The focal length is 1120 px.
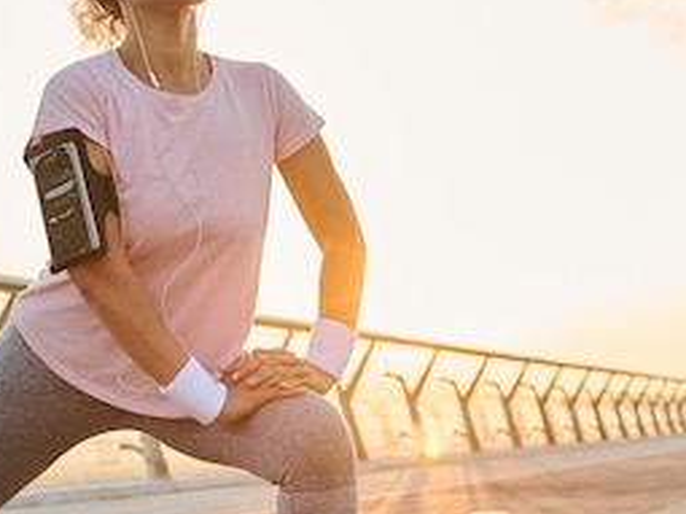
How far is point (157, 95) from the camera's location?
2185 millimetres

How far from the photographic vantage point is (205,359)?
214 centimetres

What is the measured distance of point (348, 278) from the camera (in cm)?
234

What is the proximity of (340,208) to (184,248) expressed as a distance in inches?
15.2

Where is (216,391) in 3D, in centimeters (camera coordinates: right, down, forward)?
(-23, 25, 204)

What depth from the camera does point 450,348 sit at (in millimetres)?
16473

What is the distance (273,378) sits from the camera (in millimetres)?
2096

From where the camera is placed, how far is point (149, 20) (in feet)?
7.37

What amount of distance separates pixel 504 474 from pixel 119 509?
527 centimetres

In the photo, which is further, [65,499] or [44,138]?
[65,499]

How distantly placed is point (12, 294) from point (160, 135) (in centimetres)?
672

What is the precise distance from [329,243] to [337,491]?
1.73 ft

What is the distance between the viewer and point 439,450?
54.5 ft

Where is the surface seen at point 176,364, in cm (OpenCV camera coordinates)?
(-30, 19, 201)

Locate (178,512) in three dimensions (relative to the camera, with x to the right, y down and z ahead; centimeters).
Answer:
(-112, 175, 761)

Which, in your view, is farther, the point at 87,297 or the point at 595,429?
the point at 595,429

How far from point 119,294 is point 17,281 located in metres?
6.69

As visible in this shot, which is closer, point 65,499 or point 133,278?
point 133,278

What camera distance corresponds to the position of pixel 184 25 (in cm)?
228

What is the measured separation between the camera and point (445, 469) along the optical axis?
13.7 meters

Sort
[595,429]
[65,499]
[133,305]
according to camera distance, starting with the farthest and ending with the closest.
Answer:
[595,429], [65,499], [133,305]

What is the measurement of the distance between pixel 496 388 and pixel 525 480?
349 inches

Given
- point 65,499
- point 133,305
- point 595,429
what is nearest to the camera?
point 133,305
